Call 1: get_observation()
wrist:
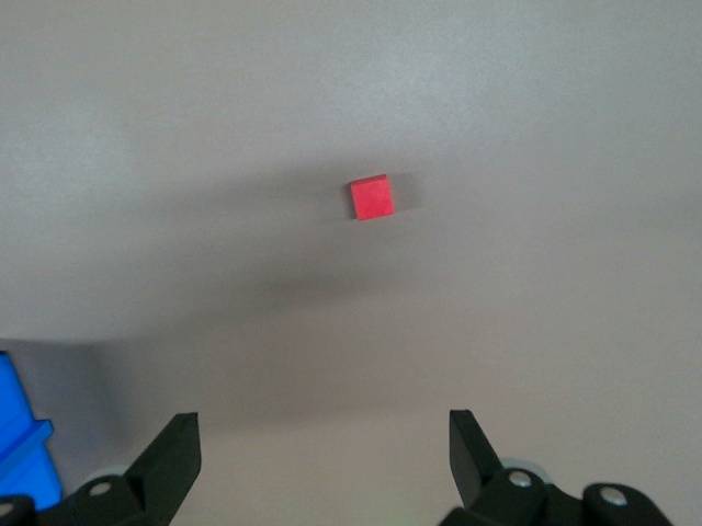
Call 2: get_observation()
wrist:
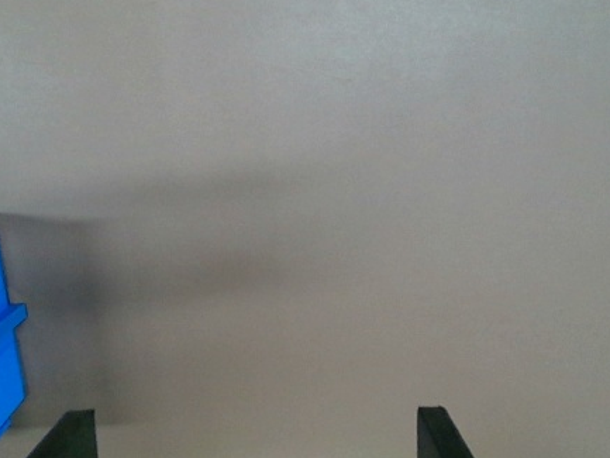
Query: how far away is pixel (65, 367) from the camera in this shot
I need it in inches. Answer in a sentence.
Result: From the viewpoint of this photo, pixel (65, 367) is 26.1 inches away.
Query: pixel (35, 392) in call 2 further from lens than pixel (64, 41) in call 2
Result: yes
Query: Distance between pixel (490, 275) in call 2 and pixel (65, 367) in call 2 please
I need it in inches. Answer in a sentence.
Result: The straight-line distance between pixel (490, 275) in call 2 and pixel (65, 367) in call 2 is 20.6 inches.
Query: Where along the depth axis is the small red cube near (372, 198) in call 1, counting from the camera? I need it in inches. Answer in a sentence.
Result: The estimated depth of the small red cube near (372, 198) in call 1 from the camera is 15.8 inches.
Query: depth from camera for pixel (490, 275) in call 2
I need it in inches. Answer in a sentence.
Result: The picture puts pixel (490, 275) in call 2 at a depth of 25.1 inches.
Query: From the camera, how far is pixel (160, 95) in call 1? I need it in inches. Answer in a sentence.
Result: The z-distance from the camera to pixel (160, 95) in call 1 is 16.0 inches.
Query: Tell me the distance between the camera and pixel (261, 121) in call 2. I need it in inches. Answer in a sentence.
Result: Pixel (261, 121) in call 2 lies at roughly 23.3 inches from the camera.
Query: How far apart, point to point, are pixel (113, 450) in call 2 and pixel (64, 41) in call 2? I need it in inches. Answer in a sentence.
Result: The actual distance between pixel (113, 450) in call 2 and pixel (64, 41) in call 2 is close to 19.6 inches.
